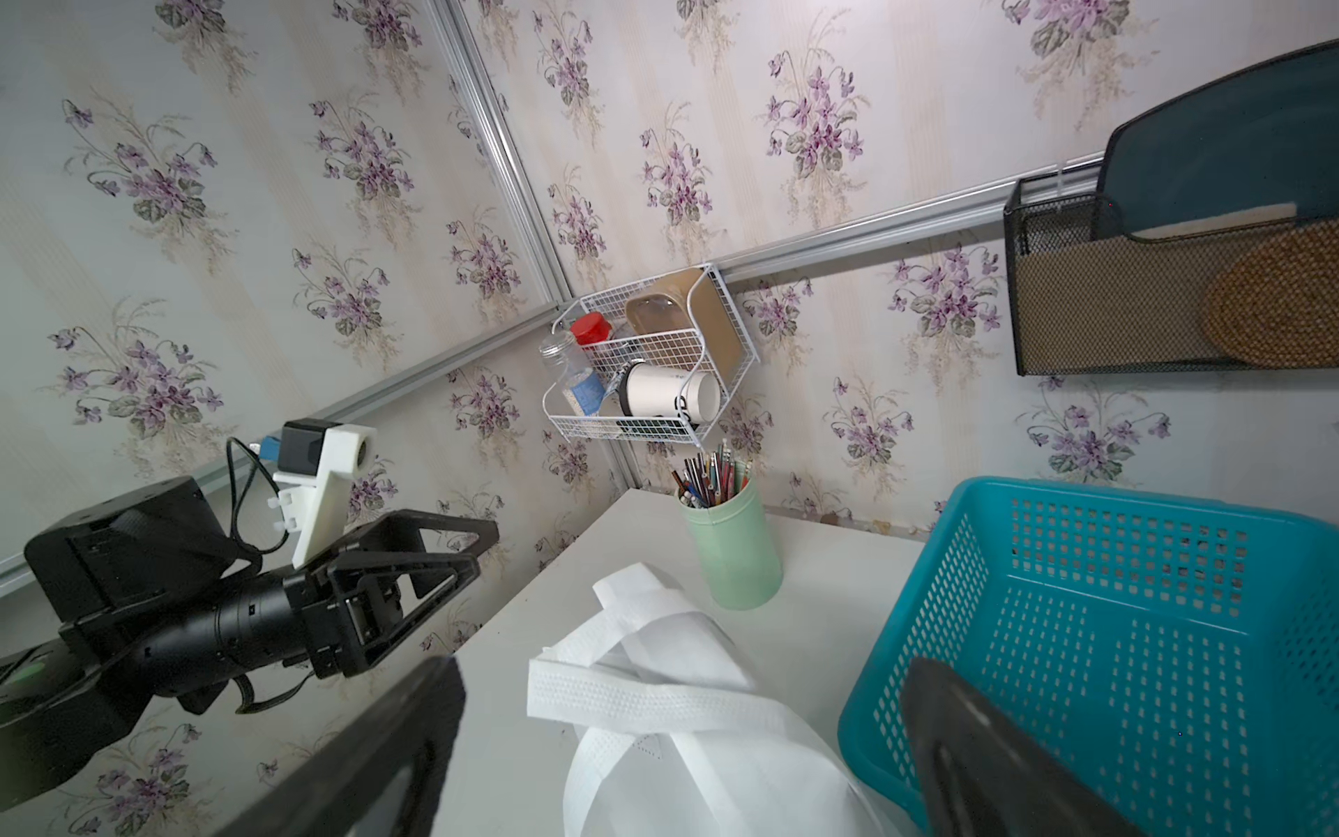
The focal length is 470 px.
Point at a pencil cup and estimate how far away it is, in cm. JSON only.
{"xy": [736, 550], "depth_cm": 58.6}
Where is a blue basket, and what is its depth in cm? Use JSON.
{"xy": [1137, 617], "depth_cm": 44.6}
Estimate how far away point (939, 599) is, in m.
0.450
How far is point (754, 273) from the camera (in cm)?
60.1
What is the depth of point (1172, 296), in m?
0.347
